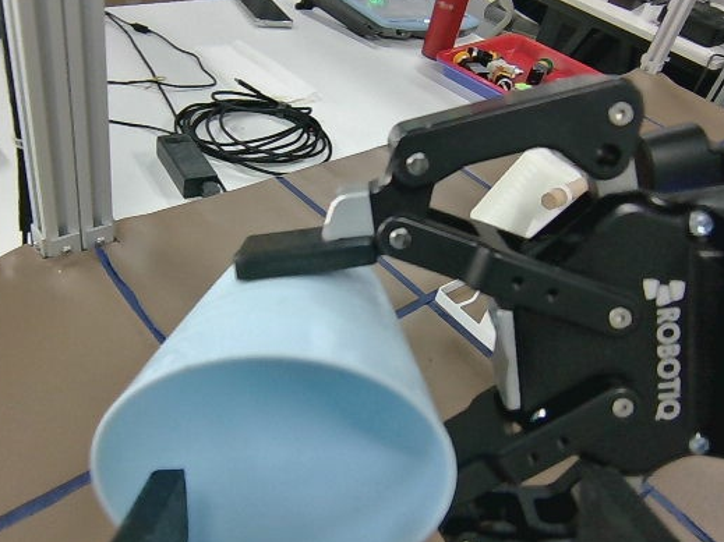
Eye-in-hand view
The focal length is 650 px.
Q1. Depth estimate for the spot at column 419, row 9, please. In centimetres, please.
A1. 145.6

Q2. If I'm looking through this camera, how far away is the spot at column 310, row 190? In centimetres, please.
A2. 73.9

Q3. Compute the depth of the spot at column 4, row 432 in camera coordinates. In centimetres, please.
A3. 43.8

Q4. camera-to-spot at column 534, row 55 minus camera-to-spot at column 200, row 449? In centimetres, please.
A4. 122.5

Q5. Let me know the depth of the spot at column 477, row 177. In centimetres, please.
A5. 84.2

Q6. What's the camera's distance to the spot at column 402, row 43? In centimetres, please.
A6. 136.0

Q7. What's the spatial distance between the spot at column 402, row 43 and the spot at column 477, row 177? In centimetres, please.
A7. 63.5

